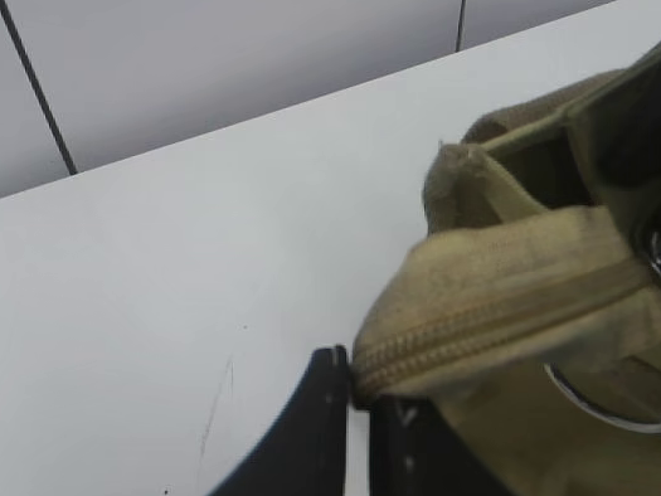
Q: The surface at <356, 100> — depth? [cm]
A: approx. 51.4 cm
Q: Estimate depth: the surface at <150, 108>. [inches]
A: approx. 18.9 in
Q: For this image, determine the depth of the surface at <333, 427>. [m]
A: approx. 0.089 m
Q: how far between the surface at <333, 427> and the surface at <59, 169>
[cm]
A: approx. 44.3 cm
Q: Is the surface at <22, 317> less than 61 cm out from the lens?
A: yes
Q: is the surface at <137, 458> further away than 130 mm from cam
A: yes
